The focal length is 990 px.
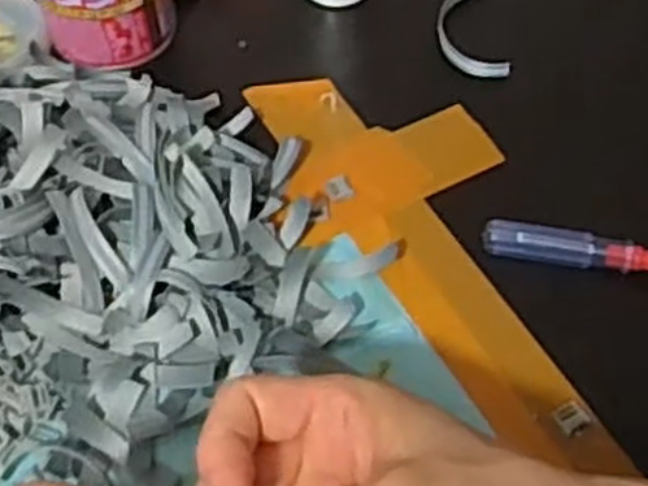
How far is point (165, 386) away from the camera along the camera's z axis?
1.364ft

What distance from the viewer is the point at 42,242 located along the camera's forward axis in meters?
0.435

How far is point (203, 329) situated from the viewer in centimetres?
42.3

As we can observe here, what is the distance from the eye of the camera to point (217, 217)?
1.431 ft

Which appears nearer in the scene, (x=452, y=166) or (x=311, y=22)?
(x=452, y=166)

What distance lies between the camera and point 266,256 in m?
0.443

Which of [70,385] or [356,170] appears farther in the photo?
[356,170]

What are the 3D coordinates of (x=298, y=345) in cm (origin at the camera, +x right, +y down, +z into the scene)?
(-1.1, 4.2, 41.5)

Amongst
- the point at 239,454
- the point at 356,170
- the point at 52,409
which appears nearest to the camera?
the point at 239,454

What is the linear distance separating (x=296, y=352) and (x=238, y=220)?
6.8 centimetres

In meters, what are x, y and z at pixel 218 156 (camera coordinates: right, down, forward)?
(-0.048, -0.040, 0.465)

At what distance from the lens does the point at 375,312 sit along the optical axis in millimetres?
434

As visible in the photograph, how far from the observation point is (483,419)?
1.329ft

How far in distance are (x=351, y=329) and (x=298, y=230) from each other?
5.4cm

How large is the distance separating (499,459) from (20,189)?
9.85 inches

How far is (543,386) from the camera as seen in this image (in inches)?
16.32

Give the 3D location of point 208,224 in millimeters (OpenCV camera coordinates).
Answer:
(-50, -8, 436)

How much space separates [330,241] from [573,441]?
0.464 ft

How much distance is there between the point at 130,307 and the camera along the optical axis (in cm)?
42.6

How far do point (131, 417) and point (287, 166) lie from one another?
0.458 ft

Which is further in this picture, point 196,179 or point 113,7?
point 113,7

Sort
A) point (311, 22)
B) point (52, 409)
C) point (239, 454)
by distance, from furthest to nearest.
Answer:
point (311, 22)
point (52, 409)
point (239, 454)

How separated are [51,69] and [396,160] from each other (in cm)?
18.1
